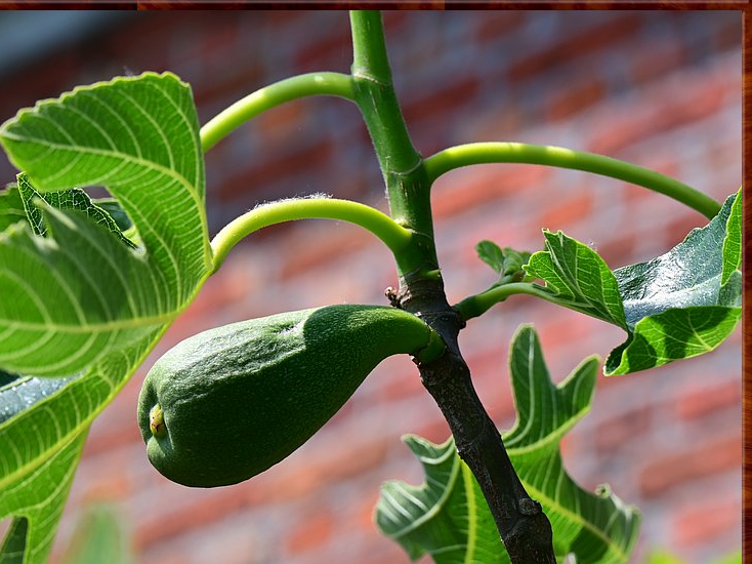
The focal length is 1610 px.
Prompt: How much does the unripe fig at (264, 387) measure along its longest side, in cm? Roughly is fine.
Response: Based on the photo, the length of the unripe fig at (264, 387) is estimated at 6 cm.

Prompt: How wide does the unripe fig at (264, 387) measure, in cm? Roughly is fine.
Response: To grasp the unripe fig at (264, 387), the gripper must open about 3 cm.

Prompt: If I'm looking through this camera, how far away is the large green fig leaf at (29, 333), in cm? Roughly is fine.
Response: The depth at the large green fig leaf at (29, 333) is 29 cm.

